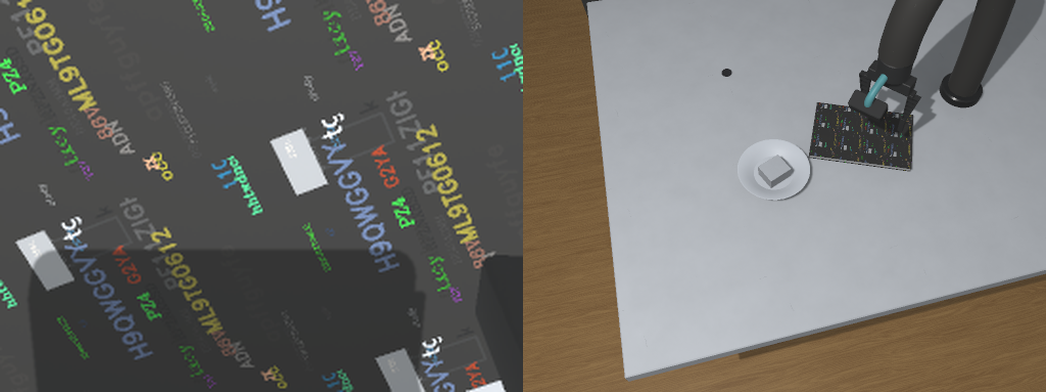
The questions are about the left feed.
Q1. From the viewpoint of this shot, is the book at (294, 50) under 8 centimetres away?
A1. no

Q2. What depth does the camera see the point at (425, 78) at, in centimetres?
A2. about 15.7 centimetres

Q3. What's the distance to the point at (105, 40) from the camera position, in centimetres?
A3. about 15.5 centimetres

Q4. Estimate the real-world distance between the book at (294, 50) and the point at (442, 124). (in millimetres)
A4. about 29 millimetres

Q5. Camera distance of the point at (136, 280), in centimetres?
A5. about 17.7 centimetres

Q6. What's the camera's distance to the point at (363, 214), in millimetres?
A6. about 170 millimetres

